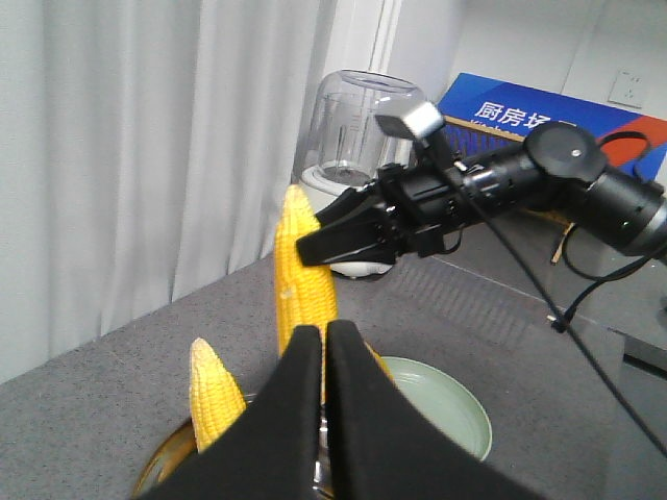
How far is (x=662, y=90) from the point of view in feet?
4.339

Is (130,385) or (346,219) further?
(130,385)

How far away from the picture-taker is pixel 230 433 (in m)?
0.074

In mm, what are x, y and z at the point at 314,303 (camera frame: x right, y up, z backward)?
(-4, -59, -412)

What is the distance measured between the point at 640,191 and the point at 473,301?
0.612m

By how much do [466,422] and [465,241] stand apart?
652mm

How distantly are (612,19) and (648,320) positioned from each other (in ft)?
2.566

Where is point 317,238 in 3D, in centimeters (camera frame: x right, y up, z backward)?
(-0.2, -0.6, -39.7)

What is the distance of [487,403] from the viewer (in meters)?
0.730

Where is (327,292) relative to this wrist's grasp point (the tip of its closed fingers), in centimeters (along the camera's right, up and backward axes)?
(0.7, -2.1, -29.9)

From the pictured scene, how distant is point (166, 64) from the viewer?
25.15 inches

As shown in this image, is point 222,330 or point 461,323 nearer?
point 222,330

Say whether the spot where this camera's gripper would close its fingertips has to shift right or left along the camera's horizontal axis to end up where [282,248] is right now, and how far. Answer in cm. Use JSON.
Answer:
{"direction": "left", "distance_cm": 3.0}

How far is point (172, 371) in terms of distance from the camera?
68.3 cm

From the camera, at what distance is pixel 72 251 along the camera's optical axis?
646mm

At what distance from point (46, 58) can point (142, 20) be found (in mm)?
122

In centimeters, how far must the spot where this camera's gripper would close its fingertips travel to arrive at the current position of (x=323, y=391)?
1.2

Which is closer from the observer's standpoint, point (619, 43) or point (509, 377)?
point (509, 377)

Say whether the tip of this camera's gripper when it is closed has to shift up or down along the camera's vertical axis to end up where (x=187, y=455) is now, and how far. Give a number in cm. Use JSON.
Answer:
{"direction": "down", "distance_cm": 15.5}

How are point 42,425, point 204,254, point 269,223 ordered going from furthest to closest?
point 269,223 → point 204,254 → point 42,425

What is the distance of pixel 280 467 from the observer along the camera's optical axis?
6.5cm

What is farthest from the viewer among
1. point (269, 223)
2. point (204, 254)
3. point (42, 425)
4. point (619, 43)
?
point (619, 43)

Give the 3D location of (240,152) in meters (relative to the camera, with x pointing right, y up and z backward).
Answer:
(-0.128, 0.126, -0.836)

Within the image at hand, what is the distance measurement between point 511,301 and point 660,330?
28.9cm

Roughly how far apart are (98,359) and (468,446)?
483mm

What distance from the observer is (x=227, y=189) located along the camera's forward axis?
2.805ft

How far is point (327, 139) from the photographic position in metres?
0.961
